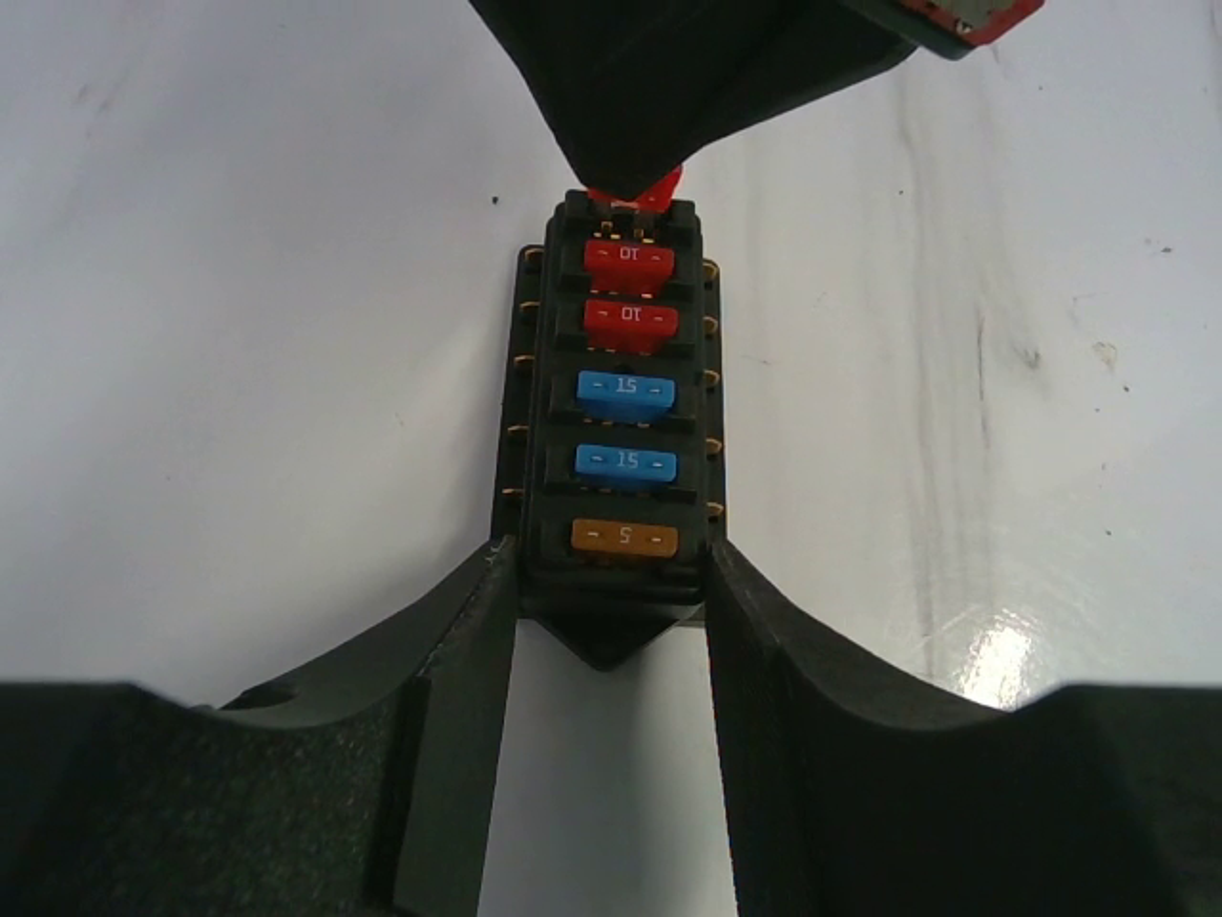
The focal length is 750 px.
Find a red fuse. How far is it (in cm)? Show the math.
Location: (617, 325)
Edge pixels: (585, 323), (674, 333)
Size in pixels = √((674 − 585)² + (333 − 323)²) = 90 px
Actual size ≈ 1.8 cm
Distance = focal length × actual size ÷ size in pixels = 750 × 1.8 ÷ 90 = 15.0 cm
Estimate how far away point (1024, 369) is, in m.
0.20
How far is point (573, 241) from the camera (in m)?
0.16
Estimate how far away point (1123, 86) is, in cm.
24.9
